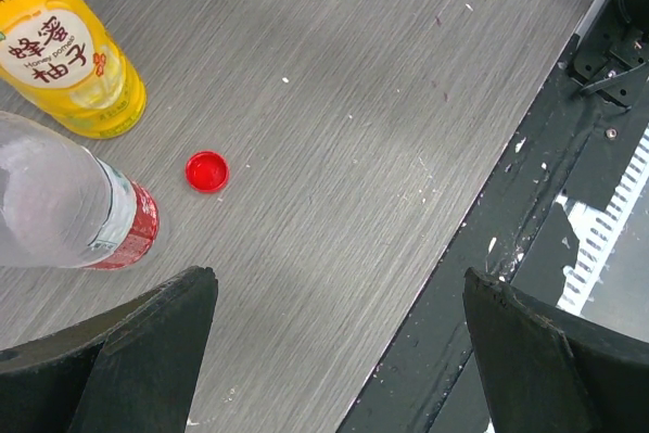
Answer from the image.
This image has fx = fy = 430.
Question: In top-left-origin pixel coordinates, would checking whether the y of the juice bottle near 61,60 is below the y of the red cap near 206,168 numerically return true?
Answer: Yes.

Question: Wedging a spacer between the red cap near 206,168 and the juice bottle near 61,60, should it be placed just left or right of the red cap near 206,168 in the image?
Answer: Left.

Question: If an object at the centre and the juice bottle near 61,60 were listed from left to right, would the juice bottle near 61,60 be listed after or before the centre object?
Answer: Before.

